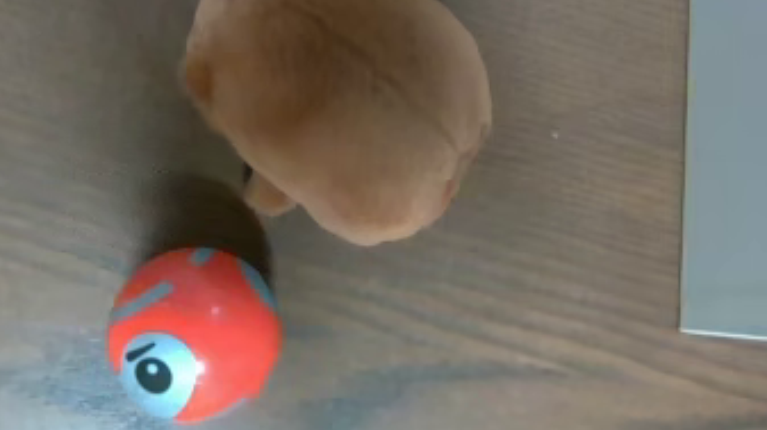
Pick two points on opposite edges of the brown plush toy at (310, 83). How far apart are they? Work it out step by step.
Physical size ≈ 10.2 cm
Edges: (195, 26), (470, 163)
Size in the image = √((470 − 195)² + (163 − 26)²) = 307 px
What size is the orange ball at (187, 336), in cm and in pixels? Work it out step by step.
Physical size ≈ 5.4 cm
Edges: (117, 371), (270, 295)
Size in the image = √((270 − 117)² + (371 − 295)²) = 171 px
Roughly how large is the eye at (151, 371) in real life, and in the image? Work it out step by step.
Physical size ≈ 2.4 cm
Edges: (123, 362), (194, 386)
Size in the image = √((194 − 123)² + (386 − 362)²) = 75 px
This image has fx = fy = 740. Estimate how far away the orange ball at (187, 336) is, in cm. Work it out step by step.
Distance = focal length × physical size ÷ size in the image = 740 × 5.4 ÷ 171 = 23.4 cm
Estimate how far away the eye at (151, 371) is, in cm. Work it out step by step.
Distance = focal length × physical size ÷ size in the image = 740 × 2.4 ÷ 75 = 23.7 cm
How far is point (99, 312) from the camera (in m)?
0.280
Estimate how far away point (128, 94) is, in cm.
28.9
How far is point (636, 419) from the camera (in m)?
0.315
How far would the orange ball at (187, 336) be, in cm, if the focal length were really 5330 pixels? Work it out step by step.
Distance = focal length × physical size ÷ size in the image = 5330 × 5.4 ÷ 171 = 168.3 cm
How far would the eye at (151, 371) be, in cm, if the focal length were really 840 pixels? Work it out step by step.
Distance = focal length × physical size ÷ size in the image = 840 × 2.4 ÷ 75 = 26.9 cm
